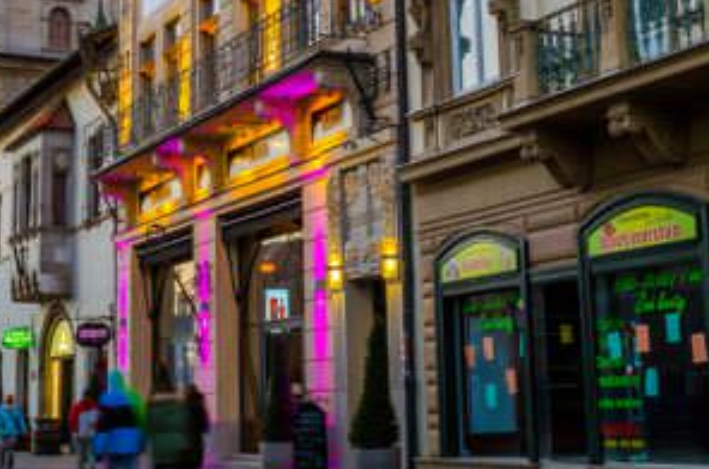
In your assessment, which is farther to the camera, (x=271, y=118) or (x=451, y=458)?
(x=271, y=118)

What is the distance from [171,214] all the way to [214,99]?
11.0 feet

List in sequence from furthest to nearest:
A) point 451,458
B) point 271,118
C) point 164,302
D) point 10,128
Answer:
point 10,128 > point 164,302 > point 271,118 > point 451,458

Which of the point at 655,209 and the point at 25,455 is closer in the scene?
the point at 655,209

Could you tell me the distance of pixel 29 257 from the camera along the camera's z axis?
35422 millimetres

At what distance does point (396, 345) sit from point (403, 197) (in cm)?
208

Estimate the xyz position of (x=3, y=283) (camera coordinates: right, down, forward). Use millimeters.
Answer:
(-10514, 1467, 41100)

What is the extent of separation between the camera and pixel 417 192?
19.2 metres

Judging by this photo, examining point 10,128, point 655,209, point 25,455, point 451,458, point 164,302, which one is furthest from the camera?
point 10,128

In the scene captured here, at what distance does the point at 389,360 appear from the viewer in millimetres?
19364

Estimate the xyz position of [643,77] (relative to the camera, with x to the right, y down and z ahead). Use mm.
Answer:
(2824, -1541, 13517)

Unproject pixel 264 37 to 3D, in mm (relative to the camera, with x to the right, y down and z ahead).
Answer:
(-1569, -3445, 23773)

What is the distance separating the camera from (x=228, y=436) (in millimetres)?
25411

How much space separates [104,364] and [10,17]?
19693mm

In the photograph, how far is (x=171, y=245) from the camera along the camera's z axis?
91.5ft

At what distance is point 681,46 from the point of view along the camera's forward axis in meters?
13.6

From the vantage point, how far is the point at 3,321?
134ft

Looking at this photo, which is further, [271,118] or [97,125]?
[97,125]

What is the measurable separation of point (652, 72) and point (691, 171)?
1462mm

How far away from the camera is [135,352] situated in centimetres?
2976

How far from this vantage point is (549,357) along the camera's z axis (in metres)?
16.6

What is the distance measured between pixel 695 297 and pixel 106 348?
19.9m

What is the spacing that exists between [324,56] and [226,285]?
662 centimetres
